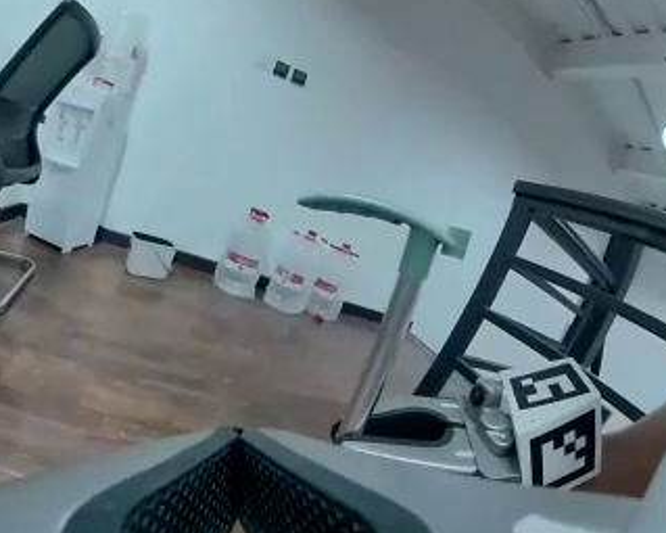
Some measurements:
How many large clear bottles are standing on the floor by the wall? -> There are three large clear bottles.
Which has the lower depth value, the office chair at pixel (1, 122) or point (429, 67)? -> The office chair at pixel (1, 122).
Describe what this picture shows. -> A tilted view of a room with a wooden floor and white walls, with a green-headed tool with a metal shaft and a cube with black and white markers up close, and furniture and other items further back.
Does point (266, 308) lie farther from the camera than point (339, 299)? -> No.
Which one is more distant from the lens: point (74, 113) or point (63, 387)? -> Point (74, 113).
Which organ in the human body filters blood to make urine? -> The kidney
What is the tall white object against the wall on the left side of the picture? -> A water dispenser
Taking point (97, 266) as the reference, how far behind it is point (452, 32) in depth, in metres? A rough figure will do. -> Around 0.8 m.
